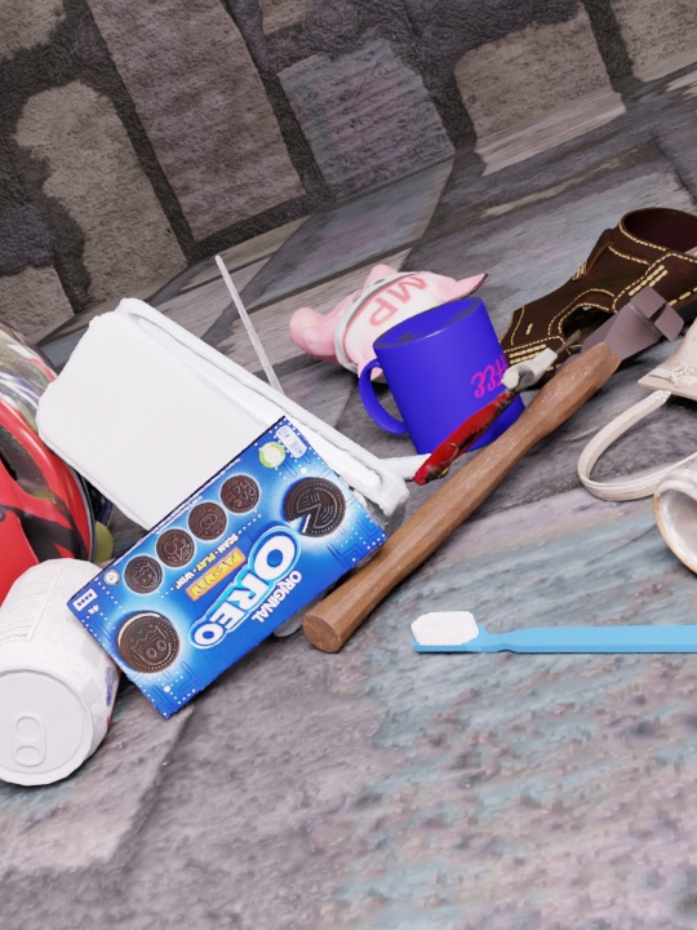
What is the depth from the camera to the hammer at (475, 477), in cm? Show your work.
Opposite edges: (307, 638), (667, 304)
True size parallel to the image plane ~ 28.0 cm
Apparent size = sqrt((667 - 307)**2 + (638 - 304)**2) = 491 px
Focal length ~ 1180 px
Depth = focal length * true size / apparent size = 1180 * 28.0 / 491 = 67.3 cm
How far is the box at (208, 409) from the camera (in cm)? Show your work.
Opposite edges: (74, 352), (387, 529)
True size parallel to the image plane ~ 20.7 cm
Apparent size = sqrt((387 - 74)**2 + (529 - 352)**2) = 360 px
Depth = focal length * true size / apparent size = 1180 * 20.7 / 360 = 67.8 cm
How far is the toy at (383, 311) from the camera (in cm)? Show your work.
Opposite edges: (290, 337), (484, 275)
True size parallel to the image plane ~ 18.2 cm
Apparent size = sqrt((484 - 290)**2 + (337 - 275)**2) = 204 px
Depth = focal length * true size / apparent size = 1180 * 18.2 / 204 = 105.3 cm
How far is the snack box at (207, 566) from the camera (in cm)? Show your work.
Opposite edges: (120, 669), (343, 479)
True size parallel to the image plane ~ 15.1 cm
Apparent size = sqrt((343 - 120)**2 + (669 - 479)**2) = 293 px
Depth = focal length * true size / apparent size = 1180 * 15.1 / 293 = 60.8 cm
